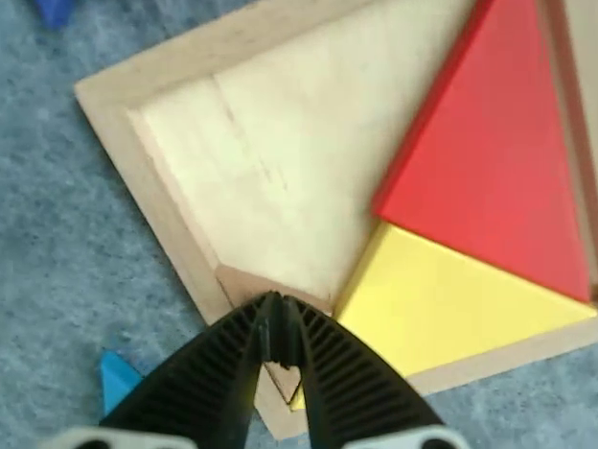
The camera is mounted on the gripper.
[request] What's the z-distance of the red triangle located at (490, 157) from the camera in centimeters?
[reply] The camera is 10.4 cm from the red triangle located at (490, 157).
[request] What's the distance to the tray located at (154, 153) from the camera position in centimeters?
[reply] I'd say 10.8 cm.
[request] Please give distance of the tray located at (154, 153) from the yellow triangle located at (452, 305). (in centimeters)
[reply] 8.8 cm or so.
